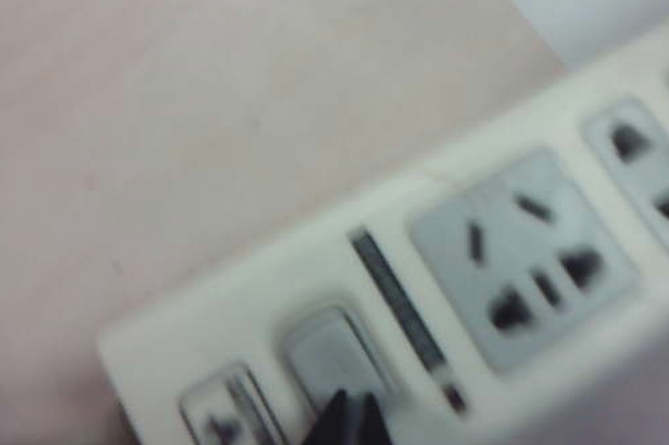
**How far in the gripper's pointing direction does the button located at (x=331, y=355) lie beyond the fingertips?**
Roughly 6 mm

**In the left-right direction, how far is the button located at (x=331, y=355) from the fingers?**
Left 4 mm

